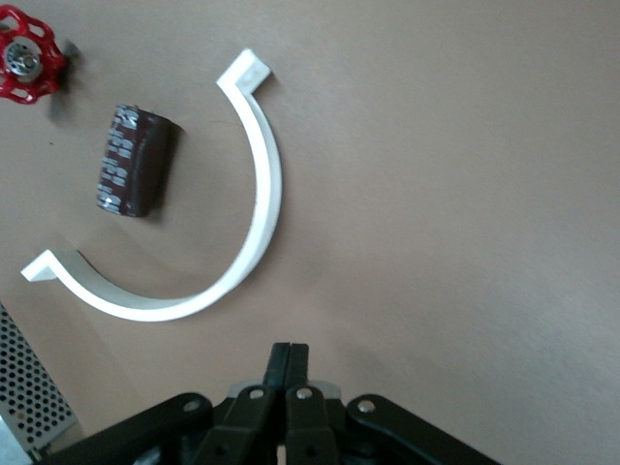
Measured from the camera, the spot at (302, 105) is 21.7 cm away.
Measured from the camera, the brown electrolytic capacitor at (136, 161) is 21.1 cm away.
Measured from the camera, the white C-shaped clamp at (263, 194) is 20.4 cm away.
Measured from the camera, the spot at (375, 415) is 10.6 cm away.
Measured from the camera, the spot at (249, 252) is 20.9 cm away.
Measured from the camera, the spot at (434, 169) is 21.0 cm away.
